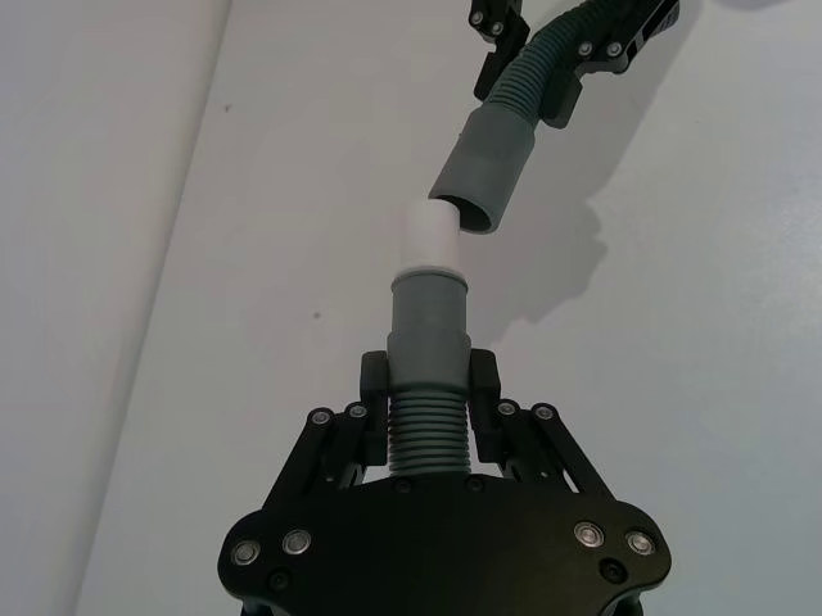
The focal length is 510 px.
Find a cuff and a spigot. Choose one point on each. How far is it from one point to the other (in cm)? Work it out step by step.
Cuff: pixel (488, 162), depth ~ 17.9 cm
Spigot: pixel (430, 238), depth ~ 17.0 cm
Gap across the image ~ 3.5 cm
Depth gap = 17.9 - 17.0 = 0.9 cm
Total distance = sqrt(gap across the image**2 + depth gap**2) = sqrt(3.5**2 + 0.9**2) = 3.6 cm
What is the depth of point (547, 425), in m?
0.14
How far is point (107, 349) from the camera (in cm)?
44.9
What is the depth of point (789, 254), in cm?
26.0
